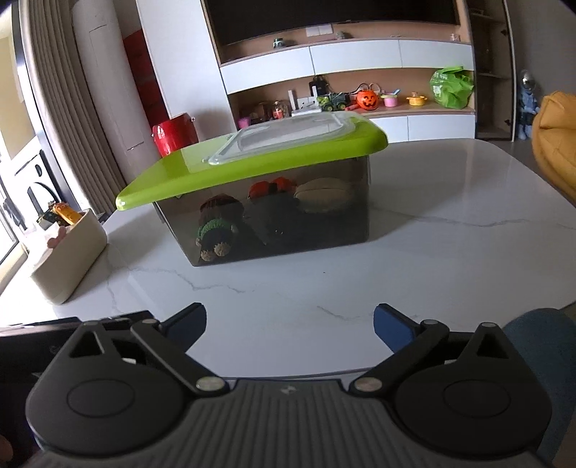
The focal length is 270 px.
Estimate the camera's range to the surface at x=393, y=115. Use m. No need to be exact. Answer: Approx. 1.5 meters
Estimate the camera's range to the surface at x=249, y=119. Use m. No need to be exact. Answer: Approx. 1.7 meters
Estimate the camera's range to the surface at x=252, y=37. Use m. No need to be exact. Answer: Approx. 1.3 meters
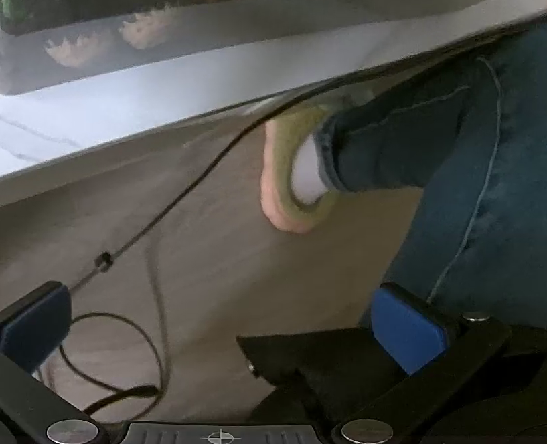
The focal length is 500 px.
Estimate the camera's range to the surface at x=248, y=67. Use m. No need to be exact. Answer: Approx. 0.2 meters
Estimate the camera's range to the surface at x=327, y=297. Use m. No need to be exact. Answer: Approx. 0.7 meters
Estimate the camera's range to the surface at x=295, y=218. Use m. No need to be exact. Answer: Approx. 0.6 meters
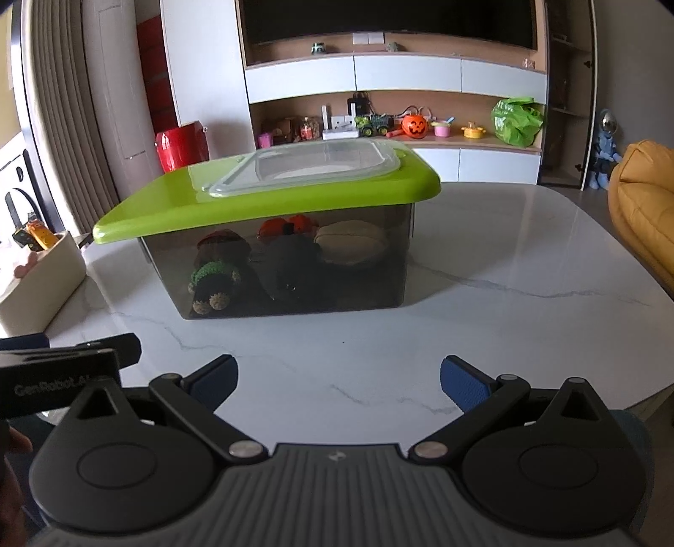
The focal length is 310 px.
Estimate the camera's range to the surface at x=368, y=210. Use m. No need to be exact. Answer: Approx. 0.3 meters
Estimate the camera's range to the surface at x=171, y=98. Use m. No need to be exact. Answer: Approx. 1.5 meters
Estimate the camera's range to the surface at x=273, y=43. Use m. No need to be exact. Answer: Approx. 1.4 meters
